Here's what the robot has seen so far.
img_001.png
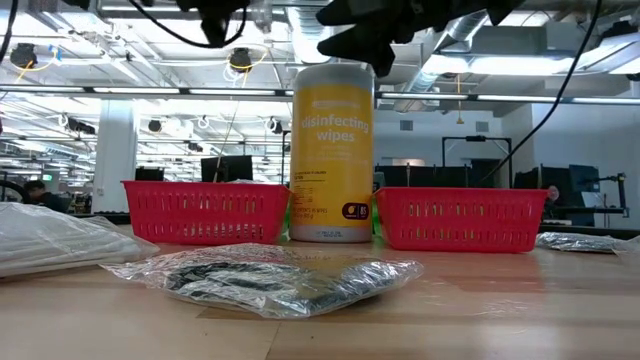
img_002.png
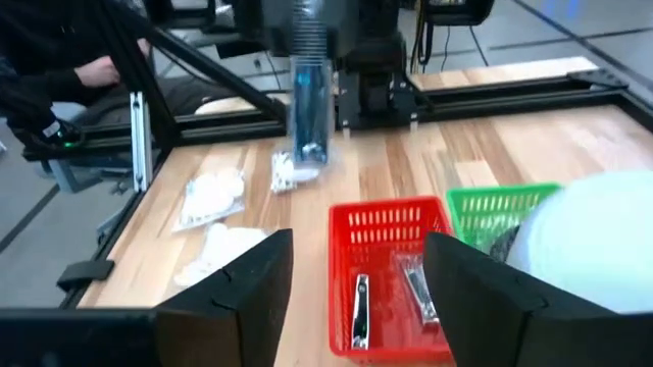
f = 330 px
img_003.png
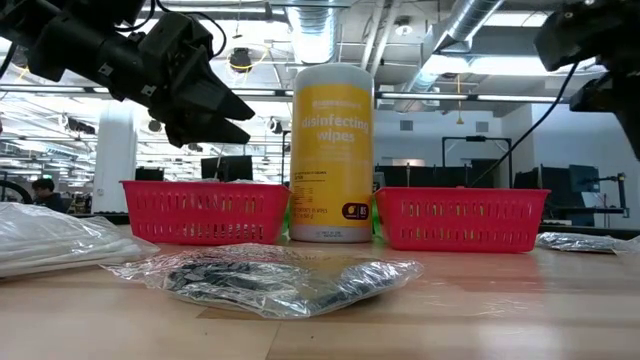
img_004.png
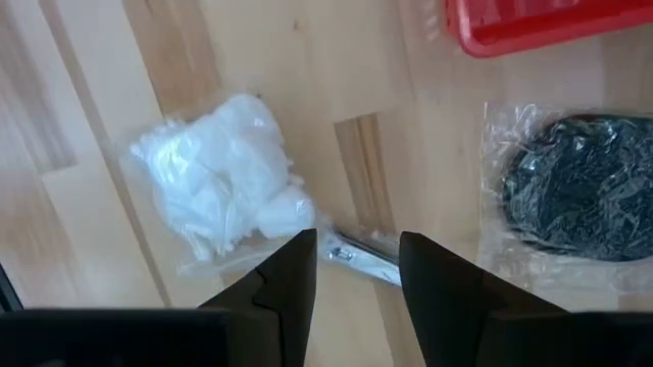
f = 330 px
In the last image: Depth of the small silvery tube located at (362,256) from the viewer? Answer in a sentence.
Its depth is about 7.3 inches.
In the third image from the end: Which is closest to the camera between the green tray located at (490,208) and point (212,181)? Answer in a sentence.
The green tray located at (490,208) is closer to the camera.
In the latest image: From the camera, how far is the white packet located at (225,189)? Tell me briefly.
Close to 6.1 inches.
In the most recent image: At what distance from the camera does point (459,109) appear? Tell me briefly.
Estimated at 6.5 inches.
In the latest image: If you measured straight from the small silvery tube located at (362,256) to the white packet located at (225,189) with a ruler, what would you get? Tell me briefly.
3.3 inches
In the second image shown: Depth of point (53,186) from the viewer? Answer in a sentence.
It's roughly 77.6 inches from the lens.
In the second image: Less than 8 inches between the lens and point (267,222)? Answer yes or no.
no
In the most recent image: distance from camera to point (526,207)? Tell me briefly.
6.7 inches from the camera.
